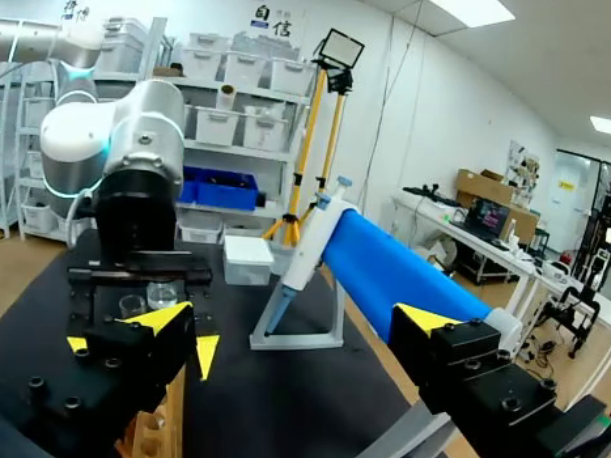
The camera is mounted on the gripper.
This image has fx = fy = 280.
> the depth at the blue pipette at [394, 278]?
0.21 meters
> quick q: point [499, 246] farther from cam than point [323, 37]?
nope
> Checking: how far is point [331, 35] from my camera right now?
1.37 meters
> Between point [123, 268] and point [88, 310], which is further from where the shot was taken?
point [123, 268]
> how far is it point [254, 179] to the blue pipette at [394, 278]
2.08 meters
